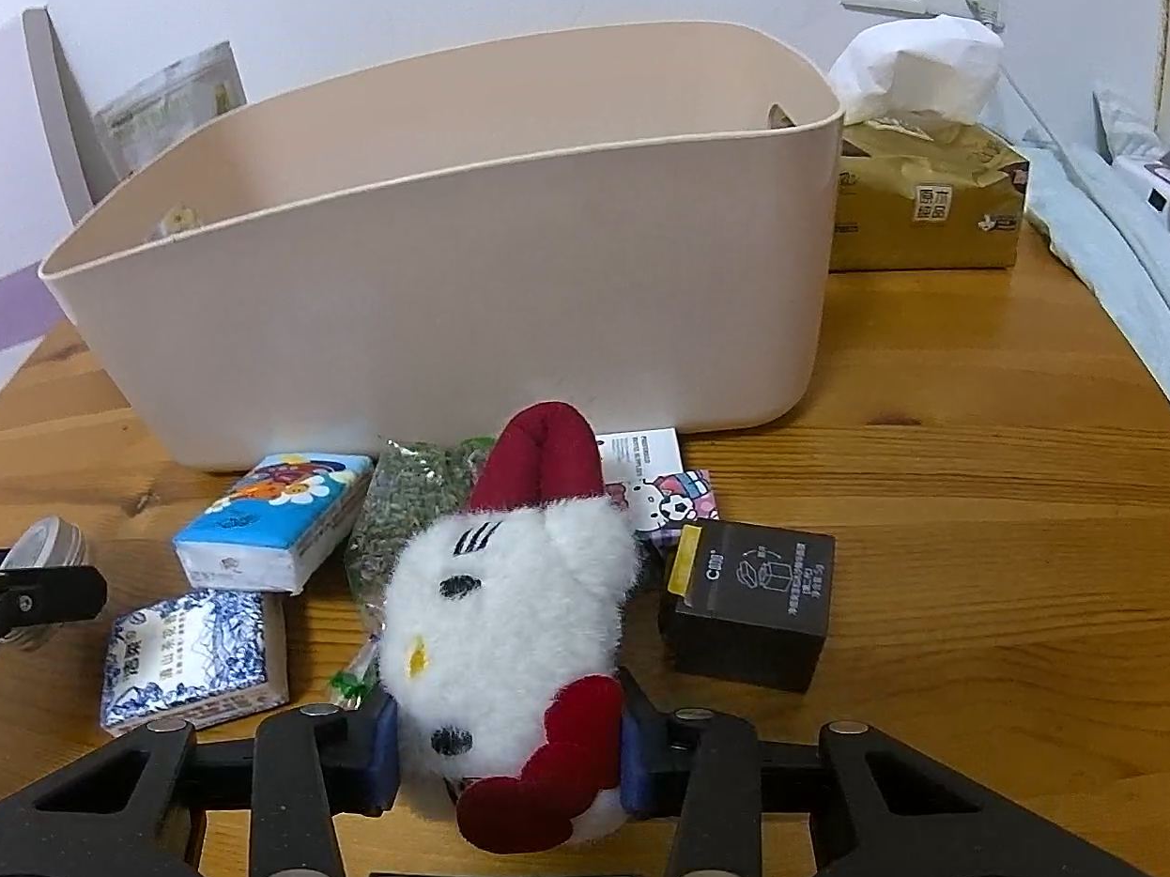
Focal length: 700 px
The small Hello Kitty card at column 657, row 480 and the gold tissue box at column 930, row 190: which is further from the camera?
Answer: gold tissue box
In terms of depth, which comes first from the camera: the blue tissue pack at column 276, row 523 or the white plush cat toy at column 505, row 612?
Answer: white plush cat toy
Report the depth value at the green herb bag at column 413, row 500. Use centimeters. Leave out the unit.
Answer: 21.0
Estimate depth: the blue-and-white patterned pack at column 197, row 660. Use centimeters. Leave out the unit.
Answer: 19.8
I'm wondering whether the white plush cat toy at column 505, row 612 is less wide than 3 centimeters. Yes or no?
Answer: no
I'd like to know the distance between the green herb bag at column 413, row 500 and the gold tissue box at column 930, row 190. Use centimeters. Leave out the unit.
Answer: 27.0
